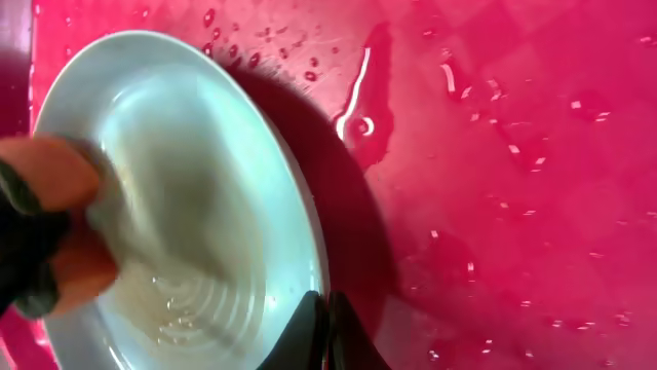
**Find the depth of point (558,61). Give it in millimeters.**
80

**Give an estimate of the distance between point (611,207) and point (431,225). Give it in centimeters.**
4.2

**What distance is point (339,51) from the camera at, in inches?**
4.2

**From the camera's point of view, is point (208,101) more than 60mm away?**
Yes

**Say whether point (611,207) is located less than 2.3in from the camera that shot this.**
No

